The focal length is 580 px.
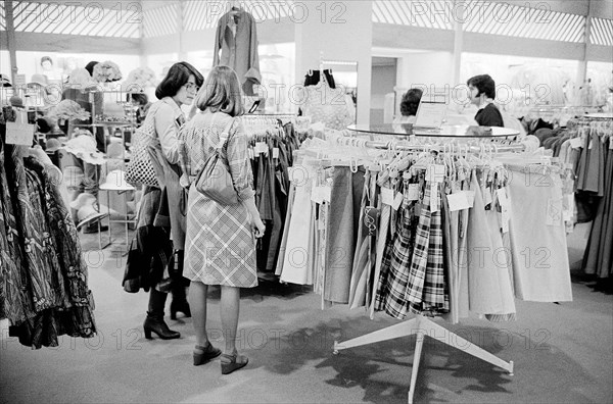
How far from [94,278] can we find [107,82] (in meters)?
2.00

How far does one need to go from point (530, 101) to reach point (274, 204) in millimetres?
5660

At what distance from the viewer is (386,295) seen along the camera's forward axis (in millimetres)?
2432

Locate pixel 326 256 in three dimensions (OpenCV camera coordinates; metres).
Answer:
(0.09, 0.24, 2.55)

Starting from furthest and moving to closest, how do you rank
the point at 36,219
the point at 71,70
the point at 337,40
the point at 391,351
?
the point at 337,40 → the point at 71,70 → the point at 391,351 → the point at 36,219

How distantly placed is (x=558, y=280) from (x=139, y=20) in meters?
4.97

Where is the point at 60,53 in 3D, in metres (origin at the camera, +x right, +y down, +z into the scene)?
(-2.07, -1.25, 4.86)

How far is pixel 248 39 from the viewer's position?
185 inches

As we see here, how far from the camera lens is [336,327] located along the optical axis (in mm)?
3441

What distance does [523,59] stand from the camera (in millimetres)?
8602

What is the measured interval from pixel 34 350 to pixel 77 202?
262 cm

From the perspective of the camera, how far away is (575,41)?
733 cm

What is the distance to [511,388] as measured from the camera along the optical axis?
2.72 metres

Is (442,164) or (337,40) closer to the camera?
(442,164)

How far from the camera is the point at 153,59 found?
6.45 m

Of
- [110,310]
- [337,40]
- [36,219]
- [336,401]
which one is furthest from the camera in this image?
[337,40]

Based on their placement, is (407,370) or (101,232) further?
(101,232)

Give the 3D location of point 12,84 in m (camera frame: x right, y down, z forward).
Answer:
(-2.02, -0.81, 3.97)

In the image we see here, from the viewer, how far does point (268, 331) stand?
133 inches

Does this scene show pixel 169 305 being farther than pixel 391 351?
Yes

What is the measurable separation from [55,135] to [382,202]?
4.13 m

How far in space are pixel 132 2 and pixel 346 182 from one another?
4.56 metres

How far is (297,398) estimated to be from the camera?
102 inches
